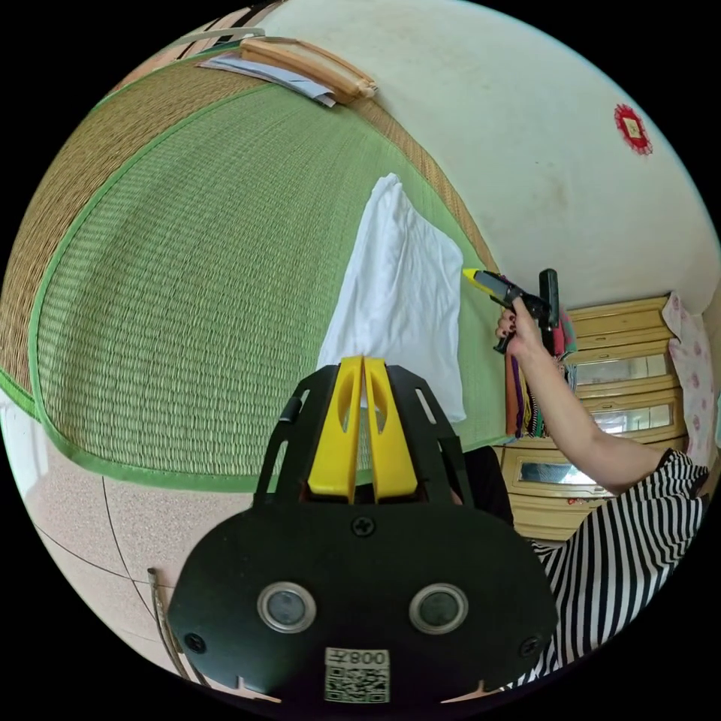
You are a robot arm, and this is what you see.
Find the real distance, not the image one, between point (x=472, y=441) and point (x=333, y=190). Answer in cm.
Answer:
74 cm
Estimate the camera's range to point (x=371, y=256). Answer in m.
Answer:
0.32 m
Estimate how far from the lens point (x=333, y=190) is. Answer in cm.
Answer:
30 cm
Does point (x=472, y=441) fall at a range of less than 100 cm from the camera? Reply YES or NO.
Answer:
YES
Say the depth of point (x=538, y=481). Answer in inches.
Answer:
58 in
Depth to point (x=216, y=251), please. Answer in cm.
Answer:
17 cm
